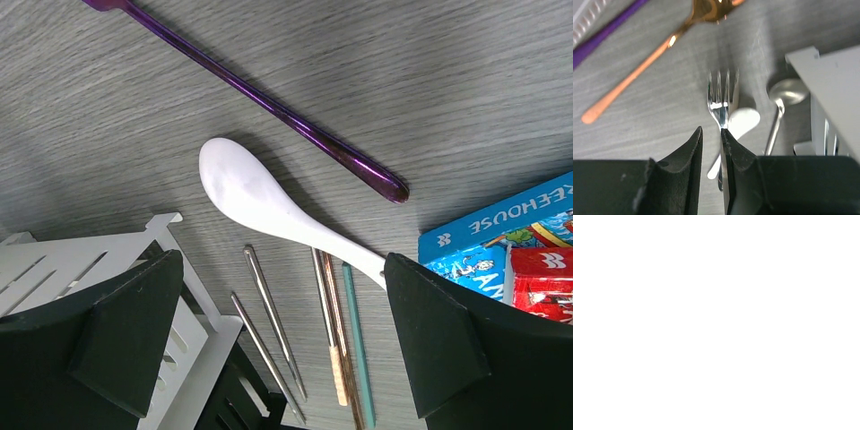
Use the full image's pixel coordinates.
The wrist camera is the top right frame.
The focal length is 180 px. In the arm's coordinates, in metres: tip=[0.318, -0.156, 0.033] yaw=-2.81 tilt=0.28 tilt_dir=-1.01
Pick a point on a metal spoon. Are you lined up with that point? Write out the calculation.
Metal spoon: pixel (785, 97)
Going straight down, the gripper lands at: (713, 120)
Error right in the picture ≈ 0.056 m
Error up in the picture ≈ 0.029 m
Picture right, in the arm's axes = (cos(yaw), sin(yaw)) = (cos(-2.81), sin(-2.81)) = (-0.946, -0.326)
Picture up, in the arm's axes = (-sin(yaw), cos(yaw)) = (0.326, -0.946)
Move = error right · picture right + error up · picture up = 0.056 · (-0.946, -0.326) + 0.029 · (0.326, -0.946) = (-0.044, -0.046) m
Goal = tip + move = (0.318, -0.156) + (-0.044, -0.046) = (0.274, -0.202) m
Distance to move = √((-0.044)² + (-0.046)²) = 0.064 m
Lined up (within 0.02 m)? 0.064 ≥ 0.02, so no
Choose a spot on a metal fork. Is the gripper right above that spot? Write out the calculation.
Metal fork: pixel (719, 106)
Going straight down, the gripper lands at: (713, 120)
Error right in the picture ≈ 0.005 m
Error up in the picture ≈ 0.016 m
Picture right, in the arm's axes = (cos(yaw), sin(yaw)) = (cos(-2.81), sin(-2.81)) = (-0.946, -0.326)
Picture up, in the arm's axes = (-sin(yaw), cos(yaw)) = (0.326, -0.946)
Move = error right · picture right + error up · picture up = 0.005 · (-0.946, -0.326) + 0.016 · (0.326, -0.946) = (0.000, -0.017) m
Goal = tip + move = (0.318, -0.156) + (0.000, -0.017) = (0.318, -0.173) m
Distance to move = √(0.000² + (-0.017)²) = 0.017 m
Lined up (within 0.02 m)? 0.017 < 0.02, so yes
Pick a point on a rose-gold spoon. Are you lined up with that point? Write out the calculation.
Rose-gold spoon: pixel (654, 53)
Going straight down, the gripper lands at: (713, 120)
Error right in the picture ≈ -0.046 m
Error up in the picture ≈ 0.058 m
Picture right, in the arm's axes = (cos(yaw), sin(yaw)) = (cos(-2.81), sin(-2.81)) = (-0.946, -0.326)
Picture up, in the arm's axes = (-sin(yaw), cos(yaw)) = (0.326, -0.946)
Move = error right · picture right + error up · picture up = -0.046 · (-0.946, -0.326) + 0.058 · (0.326, -0.946) = (0.062, -0.040) m
Goal = tip + move = (0.318, -0.156) + (0.062, -0.040) = (0.380, -0.196) m
Distance to move = √(0.062² + (-0.040)²) = 0.074 m
Lined up (within 0.02 m)? 0.074 ≥ 0.02, so no
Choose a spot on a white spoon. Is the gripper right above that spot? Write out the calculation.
White spoon: pixel (745, 120)
Going straight down, the gripper lands at: (713, 120)
Error right in the picture ≈ 0.027 m
Error up in the picture ≈ 0.010 m
Picture right, in the arm's axes = (cos(yaw), sin(yaw)) = (cos(-2.81), sin(-2.81)) = (-0.946, -0.326)
Picture up, in the arm's axes = (-sin(yaw), cos(yaw)) = (0.326, -0.946)
Move = error right · picture right + error up · picture up = 0.027 · (-0.946, -0.326) + 0.010 · (0.326, -0.946) = (-0.022, -0.018) m
Goal = tip + move = (0.318, -0.156) + (-0.022, -0.018) = (0.296, -0.174) m
Distance to move = √((-0.022)² + (-0.018)²) = 0.028 m
Lined up (within 0.02 m)? 0.028 ≥ 0.02, so no
